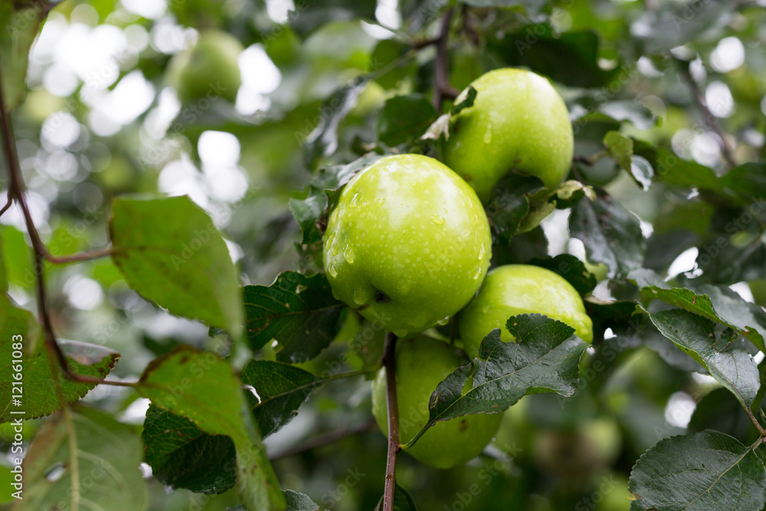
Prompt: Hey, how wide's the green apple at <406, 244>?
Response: About 7.1 centimetres.

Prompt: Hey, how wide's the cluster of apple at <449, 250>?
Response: About 11.2 centimetres.

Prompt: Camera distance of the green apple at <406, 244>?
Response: About 30.8 centimetres.

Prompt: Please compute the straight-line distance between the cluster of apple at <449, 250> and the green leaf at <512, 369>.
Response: About 5.5 centimetres.

